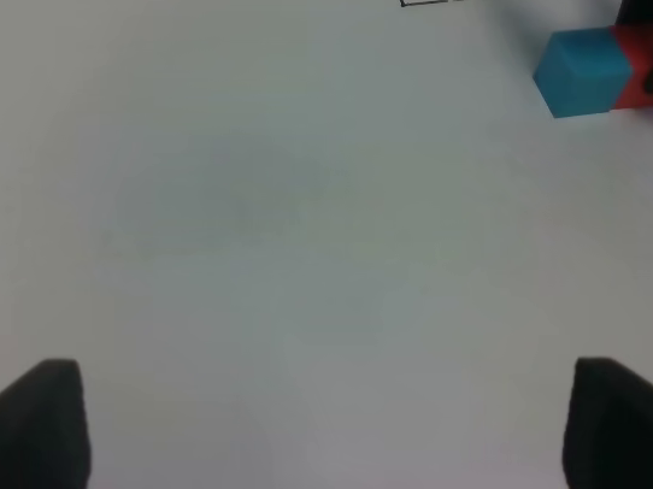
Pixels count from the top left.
Under 640 mm from my fingertips to the small cyan-blue plain cube at (584, 72)?
Answer: Yes
